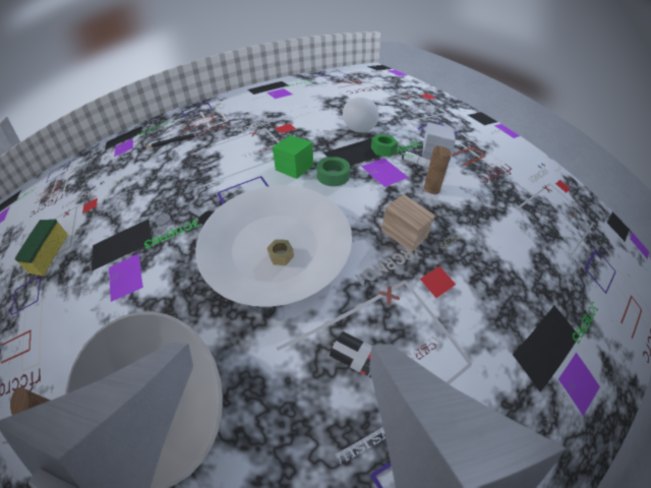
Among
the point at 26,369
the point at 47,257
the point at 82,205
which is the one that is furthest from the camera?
the point at 82,205

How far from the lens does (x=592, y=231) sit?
0.364 metres

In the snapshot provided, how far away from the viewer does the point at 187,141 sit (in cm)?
51.5

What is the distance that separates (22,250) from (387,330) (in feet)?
1.762

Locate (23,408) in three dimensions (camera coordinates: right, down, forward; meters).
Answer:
(-0.265, 0.150, 0.128)

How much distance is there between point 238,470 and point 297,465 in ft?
0.164

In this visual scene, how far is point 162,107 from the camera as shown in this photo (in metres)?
0.620

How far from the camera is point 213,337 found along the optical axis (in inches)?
10.46

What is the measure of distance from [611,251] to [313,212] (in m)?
0.514

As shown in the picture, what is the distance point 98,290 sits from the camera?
292 millimetres

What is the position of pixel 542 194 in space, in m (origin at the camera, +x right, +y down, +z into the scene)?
(0.387, -0.086, 0.417)

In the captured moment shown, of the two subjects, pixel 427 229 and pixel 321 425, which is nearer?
pixel 321 425

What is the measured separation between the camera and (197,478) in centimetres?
17.6

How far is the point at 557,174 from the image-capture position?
0.464 m

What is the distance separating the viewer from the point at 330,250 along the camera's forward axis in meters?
0.323

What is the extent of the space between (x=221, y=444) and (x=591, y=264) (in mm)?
529

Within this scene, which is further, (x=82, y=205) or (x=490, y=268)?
(x=82, y=205)

